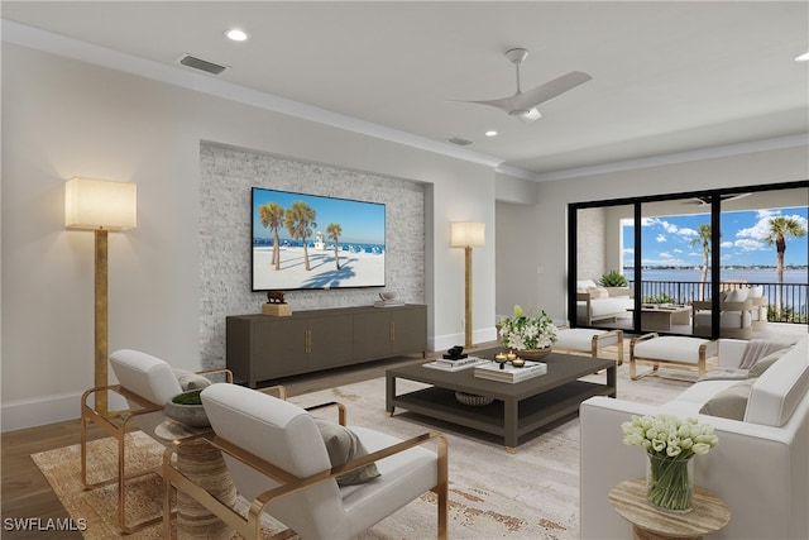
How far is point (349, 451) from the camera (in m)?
1.67
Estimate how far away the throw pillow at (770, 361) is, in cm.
278.3
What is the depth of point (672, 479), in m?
1.52
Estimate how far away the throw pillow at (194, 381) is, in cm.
238.3
